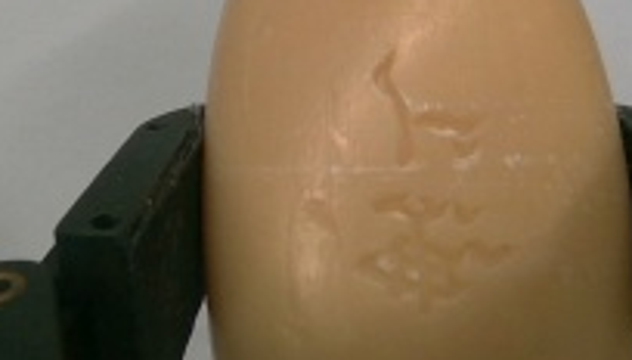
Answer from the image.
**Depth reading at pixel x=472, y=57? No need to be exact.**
8 centimeters from the camera.

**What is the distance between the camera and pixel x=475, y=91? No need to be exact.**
That's 8 centimeters.

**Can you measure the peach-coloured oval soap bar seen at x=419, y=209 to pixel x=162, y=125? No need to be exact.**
The distance is about 4 centimeters.

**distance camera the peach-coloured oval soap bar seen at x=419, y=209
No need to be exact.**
It's 8 centimeters away.

